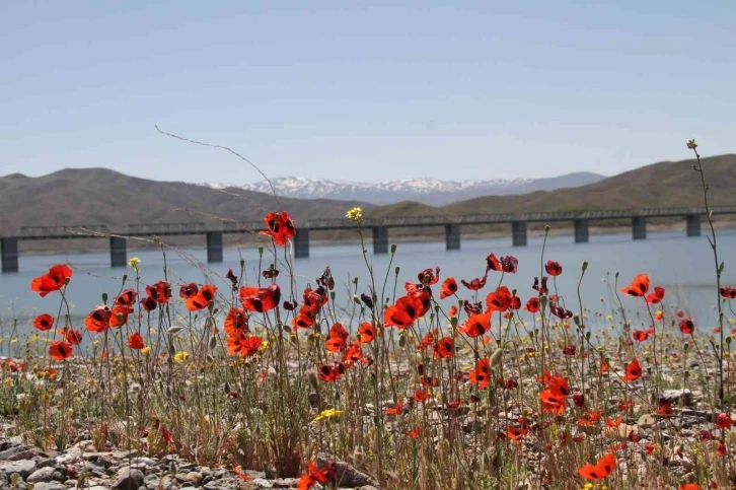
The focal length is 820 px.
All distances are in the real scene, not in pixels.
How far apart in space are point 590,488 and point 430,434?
4.78 ft

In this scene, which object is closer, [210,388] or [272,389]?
[272,389]

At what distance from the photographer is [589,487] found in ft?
9.48

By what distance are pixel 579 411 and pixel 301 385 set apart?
1.57 metres

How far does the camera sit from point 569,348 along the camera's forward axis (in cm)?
471

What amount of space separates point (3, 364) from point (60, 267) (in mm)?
3418

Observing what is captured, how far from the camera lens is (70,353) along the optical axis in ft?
14.2

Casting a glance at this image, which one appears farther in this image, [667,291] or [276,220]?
[667,291]

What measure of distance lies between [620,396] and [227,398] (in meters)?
2.97

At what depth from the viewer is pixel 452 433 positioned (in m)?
4.05

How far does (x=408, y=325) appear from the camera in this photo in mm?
3367

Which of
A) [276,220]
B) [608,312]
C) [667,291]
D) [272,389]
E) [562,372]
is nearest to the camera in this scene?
[276,220]

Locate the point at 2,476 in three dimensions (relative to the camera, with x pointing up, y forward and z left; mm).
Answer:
(-1097, 3891, 1734)

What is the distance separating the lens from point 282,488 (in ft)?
12.6

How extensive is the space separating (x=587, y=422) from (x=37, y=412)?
356 centimetres

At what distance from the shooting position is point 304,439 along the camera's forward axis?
4426 millimetres

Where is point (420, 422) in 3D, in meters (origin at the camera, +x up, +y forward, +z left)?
(-1.07, 4.96, -0.32)

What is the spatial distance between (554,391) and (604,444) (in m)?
1.43

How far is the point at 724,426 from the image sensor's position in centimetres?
361

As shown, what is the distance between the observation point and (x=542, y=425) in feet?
14.0

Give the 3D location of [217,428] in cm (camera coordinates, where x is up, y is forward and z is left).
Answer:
(-104, 467, 86)

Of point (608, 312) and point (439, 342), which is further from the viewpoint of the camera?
point (608, 312)

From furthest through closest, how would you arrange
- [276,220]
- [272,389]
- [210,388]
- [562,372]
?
[562,372]
[210,388]
[272,389]
[276,220]
